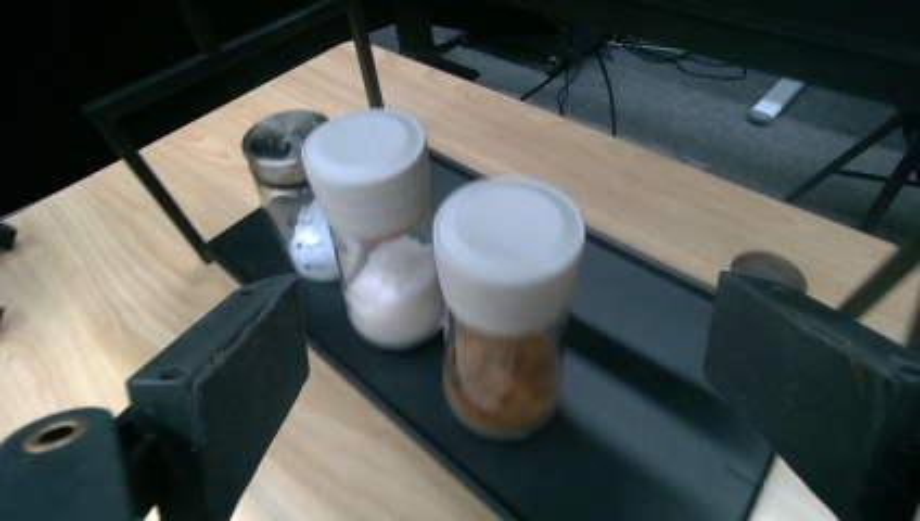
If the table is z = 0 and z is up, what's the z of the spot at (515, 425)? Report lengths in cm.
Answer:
It's 3 centimetres up.
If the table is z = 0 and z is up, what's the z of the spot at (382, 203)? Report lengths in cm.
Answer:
It's 13 centimetres up.
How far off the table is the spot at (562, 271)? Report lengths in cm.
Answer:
It's 14 centimetres up.
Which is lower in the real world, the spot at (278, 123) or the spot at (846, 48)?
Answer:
The spot at (278, 123) is lower.
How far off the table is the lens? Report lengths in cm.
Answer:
The camera is at 27 centimetres.
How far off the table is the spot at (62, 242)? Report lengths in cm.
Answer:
Its height is 0 centimetres.
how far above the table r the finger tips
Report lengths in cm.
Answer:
The drop is 18 centimetres.
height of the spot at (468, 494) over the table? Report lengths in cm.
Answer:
It's 0 centimetres up.
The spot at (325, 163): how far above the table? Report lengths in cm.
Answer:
It's 15 centimetres up.
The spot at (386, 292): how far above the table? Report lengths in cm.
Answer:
Its height is 7 centimetres.
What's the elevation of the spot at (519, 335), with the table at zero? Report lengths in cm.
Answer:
Its height is 11 centimetres.
